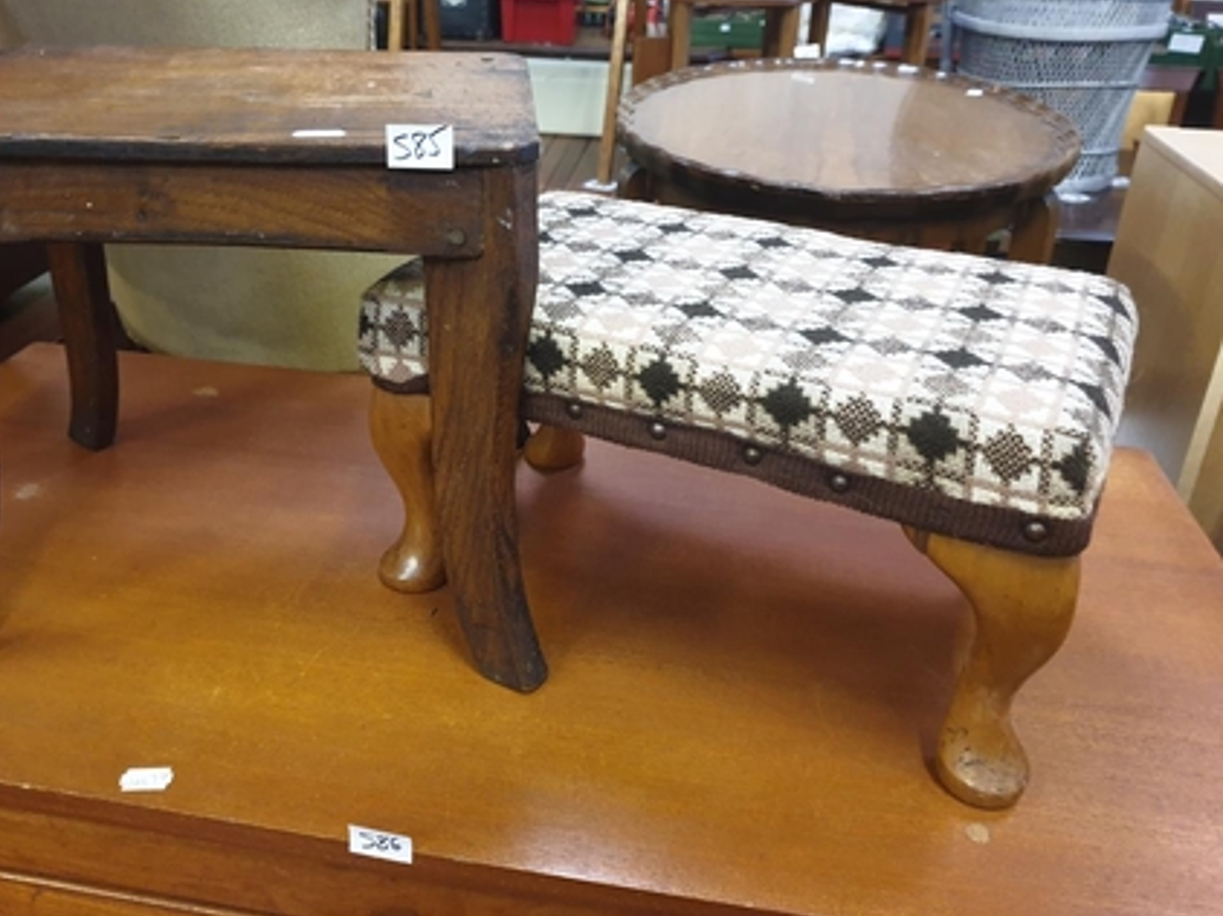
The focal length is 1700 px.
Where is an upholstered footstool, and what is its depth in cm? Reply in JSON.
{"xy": [818, 404], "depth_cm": 81.1}
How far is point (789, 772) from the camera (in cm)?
89.1
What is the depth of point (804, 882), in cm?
83.1
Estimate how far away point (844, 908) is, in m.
0.818
